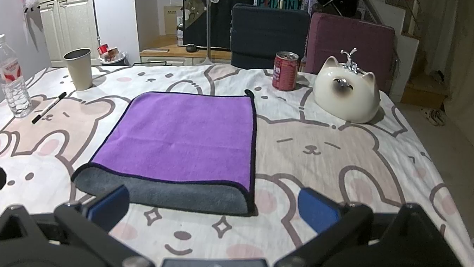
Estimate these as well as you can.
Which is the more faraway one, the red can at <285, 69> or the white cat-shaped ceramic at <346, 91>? red can
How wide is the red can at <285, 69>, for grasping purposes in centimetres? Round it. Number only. 6
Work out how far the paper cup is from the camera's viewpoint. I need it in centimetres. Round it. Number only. 61
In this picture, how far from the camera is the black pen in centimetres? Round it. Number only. 64
